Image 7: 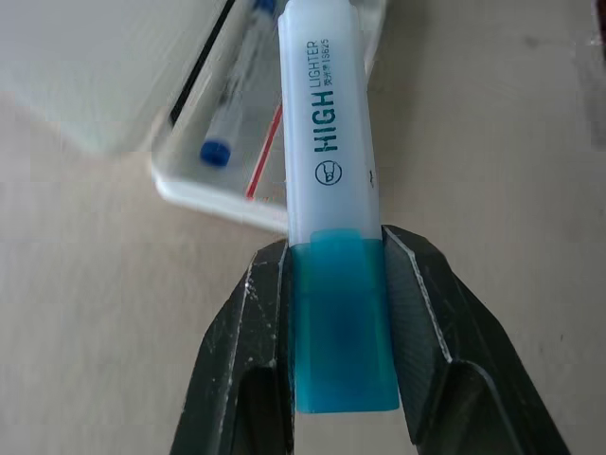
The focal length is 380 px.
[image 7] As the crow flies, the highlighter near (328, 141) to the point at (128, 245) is 0.107 m.
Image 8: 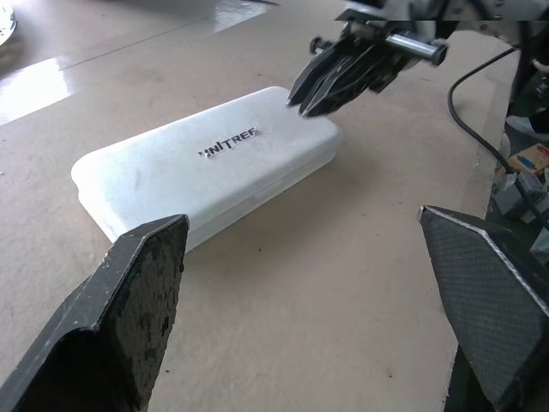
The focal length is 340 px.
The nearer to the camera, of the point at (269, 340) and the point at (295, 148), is the point at (269, 340).
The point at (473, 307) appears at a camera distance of 0.074 m.
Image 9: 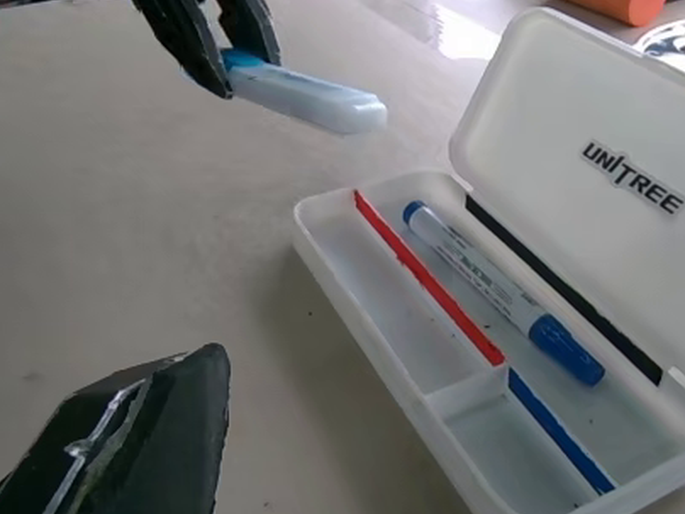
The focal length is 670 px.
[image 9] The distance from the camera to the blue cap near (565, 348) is 0.251 m.
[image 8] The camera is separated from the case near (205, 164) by 0.230 m.
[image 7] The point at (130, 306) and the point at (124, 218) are 0.040 m apart.
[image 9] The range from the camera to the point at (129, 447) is 0.068 m.
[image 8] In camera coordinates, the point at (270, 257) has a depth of 0.218 m.
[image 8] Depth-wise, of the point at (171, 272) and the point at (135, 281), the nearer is the point at (135, 281).
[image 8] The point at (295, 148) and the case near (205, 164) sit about 0.068 m from each other.
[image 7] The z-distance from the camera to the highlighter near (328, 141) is 0.101 m.
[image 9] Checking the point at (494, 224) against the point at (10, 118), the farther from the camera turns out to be the point at (10, 118).
